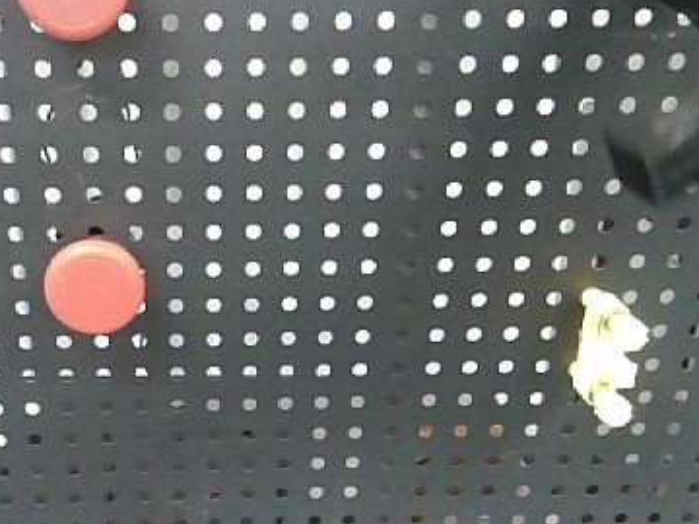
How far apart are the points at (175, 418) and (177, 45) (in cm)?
15.5
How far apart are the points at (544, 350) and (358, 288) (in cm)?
8.9
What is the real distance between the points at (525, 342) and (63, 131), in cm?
21.2
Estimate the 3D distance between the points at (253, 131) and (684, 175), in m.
0.157
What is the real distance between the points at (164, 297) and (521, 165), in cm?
15.2
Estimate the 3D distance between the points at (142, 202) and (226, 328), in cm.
6.4
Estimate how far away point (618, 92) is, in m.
0.366
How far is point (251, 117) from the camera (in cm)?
36.5
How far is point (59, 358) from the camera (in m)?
0.405
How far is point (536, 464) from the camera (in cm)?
43.7
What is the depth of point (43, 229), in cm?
37.9
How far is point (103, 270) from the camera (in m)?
0.364
